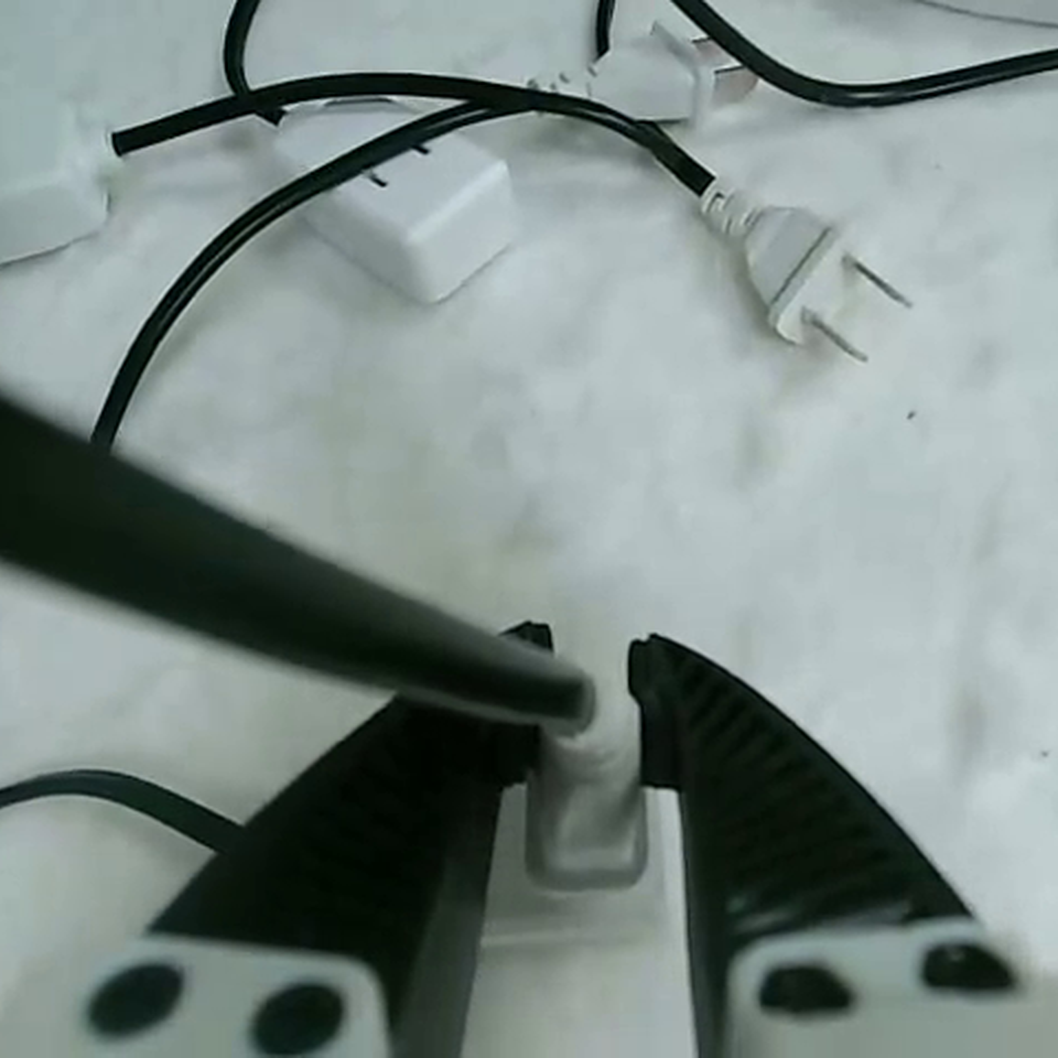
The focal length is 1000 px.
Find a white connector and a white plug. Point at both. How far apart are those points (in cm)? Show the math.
White connector: at (660, 76), depth ≈ 21.6 cm
White plug: at (14, 177), depth ≈ 21.6 cm
Difference in the image plane ≈ 14.1 cm
Depth difference = 21.6 − 21.6 = 0.0 cm
Distance = √(difference in the image plane² + depth difference²) = √(14.1² + 0.0²) = 14.1 cm
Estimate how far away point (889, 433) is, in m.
0.19
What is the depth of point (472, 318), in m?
0.21
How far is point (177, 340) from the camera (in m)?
0.23
